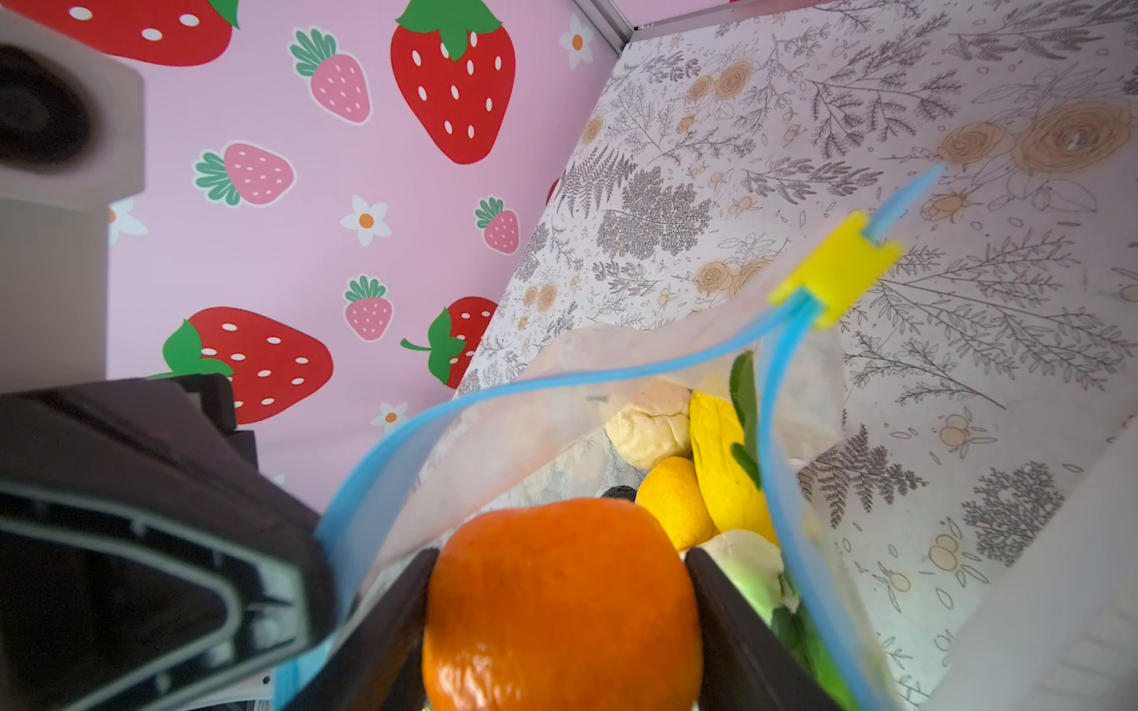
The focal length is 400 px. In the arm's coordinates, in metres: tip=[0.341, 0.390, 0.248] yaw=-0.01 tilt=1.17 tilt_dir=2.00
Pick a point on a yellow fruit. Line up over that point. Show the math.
Yellow fruit: pixel (670, 497)
Going straight down, the gripper lands at: (558, 573)
Gap right in the picture: about -0.070 m (as if seen from straight overhead; perspective puts the point's pixel right of the landing spot)
Gap up in the picture: about 0.046 m
Picture right, in the arm's axes = (cos(yaw), sin(yaw)) = (cos(-0.01), sin(-0.01)) = (1.000, -0.010)
Picture up, in the arm's axes = (-sin(yaw), cos(yaw)) = (0.010, 1.000)
Move = gap right * picture right + gap up * picture up = -0.070 * (1.000, -0.010) + 0.046 * (0.010, 1.000) = (-0.070, 0.047) m
New position = tip + move = (0.341, 0.390) + (-0.070, 0.047) = (0.271, 0.437) m
Distance to move = sqrt((-0.070)^2 + 0.047^2) = 0.084 m
Lined up before the move (within 0.02 m)? 0.084 >= 0.02, so no
